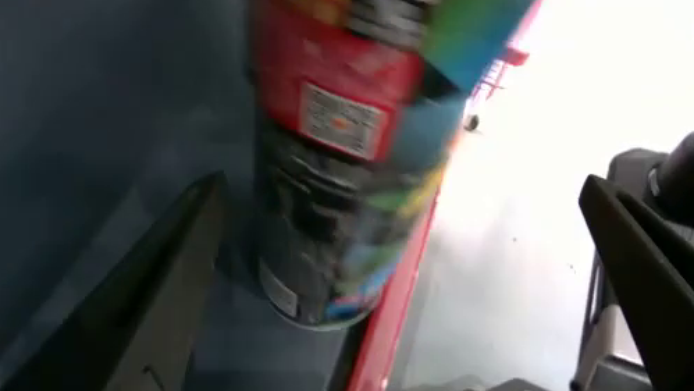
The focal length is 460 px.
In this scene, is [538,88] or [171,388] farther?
[538,88]

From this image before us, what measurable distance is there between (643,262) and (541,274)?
1362 millimetres

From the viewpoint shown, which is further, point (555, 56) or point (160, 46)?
point (555, 56)

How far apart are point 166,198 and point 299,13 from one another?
180 mm

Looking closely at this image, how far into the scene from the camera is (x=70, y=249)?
0.748ft

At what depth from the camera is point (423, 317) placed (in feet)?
3.89

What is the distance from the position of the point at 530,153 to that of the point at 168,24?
152.2 cm

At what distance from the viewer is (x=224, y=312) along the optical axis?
0.723 ft

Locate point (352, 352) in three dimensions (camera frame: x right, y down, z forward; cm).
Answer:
(0.2, 7.7, 22.0)

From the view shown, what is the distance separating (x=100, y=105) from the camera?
277 millimetres

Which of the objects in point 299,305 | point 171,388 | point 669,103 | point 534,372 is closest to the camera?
point 171,388

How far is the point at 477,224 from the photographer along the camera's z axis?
4.591 ft

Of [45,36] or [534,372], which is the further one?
[534,372]

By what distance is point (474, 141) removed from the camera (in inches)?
63.99

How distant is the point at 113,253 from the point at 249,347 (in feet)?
0.27

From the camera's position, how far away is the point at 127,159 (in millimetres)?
260

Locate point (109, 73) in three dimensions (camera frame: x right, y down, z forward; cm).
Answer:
(-14.6, -7.5, 29.1)

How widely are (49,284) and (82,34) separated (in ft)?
0.57

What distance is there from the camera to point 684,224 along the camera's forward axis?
432mm

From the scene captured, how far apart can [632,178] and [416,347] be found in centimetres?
78.7

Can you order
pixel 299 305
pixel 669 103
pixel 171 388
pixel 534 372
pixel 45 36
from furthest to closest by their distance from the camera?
pixel 669 103 → pixel 534 372 → pixel 45 36 → pixel 299 305 → pixel 171 388

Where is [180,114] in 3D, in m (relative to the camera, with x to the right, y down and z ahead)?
(-0.100, -0.048, 0.281)

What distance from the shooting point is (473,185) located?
149.3 centimetres
